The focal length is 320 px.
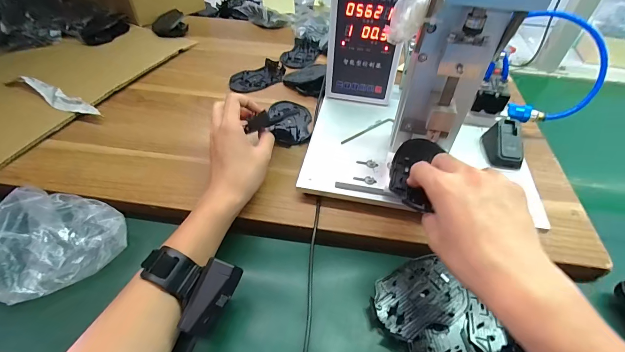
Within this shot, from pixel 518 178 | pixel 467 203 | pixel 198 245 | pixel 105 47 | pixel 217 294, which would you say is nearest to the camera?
pixel 467 203

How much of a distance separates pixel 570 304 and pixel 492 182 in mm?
94

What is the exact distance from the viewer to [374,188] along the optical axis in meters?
0.39

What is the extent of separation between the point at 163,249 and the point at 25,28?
2.167 ft

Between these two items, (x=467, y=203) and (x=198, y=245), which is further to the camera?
(x=198, y=245)

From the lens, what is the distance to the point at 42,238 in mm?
348

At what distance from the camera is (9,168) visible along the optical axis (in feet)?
1.43

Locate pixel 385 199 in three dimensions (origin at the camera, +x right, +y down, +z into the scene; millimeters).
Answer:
(90, 29, 391)

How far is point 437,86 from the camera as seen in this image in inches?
13.42

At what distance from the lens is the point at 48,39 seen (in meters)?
0.66

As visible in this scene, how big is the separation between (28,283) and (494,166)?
57.8 cm

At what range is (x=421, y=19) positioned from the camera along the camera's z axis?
0.942 ft

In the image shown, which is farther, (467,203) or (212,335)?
(212,335)

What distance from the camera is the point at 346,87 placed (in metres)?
0.52

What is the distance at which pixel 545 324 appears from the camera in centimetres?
20.0

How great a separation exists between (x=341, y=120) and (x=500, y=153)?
0.23 metres

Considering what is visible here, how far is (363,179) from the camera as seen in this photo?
1.300ft

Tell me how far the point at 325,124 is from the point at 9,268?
0.41 metres

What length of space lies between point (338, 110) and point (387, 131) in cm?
9.4

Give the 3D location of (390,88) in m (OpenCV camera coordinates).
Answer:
(0.124, -0.138, 0.501)

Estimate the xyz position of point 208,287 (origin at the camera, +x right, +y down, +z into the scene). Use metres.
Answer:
(-0.099, 0.106, 0.300)

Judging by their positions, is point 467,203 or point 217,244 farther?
point 217,244

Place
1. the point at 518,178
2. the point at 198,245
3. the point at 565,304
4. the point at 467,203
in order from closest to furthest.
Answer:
the point at 565,304, the point at 467,203, the point at 198,245, the point at 518,178
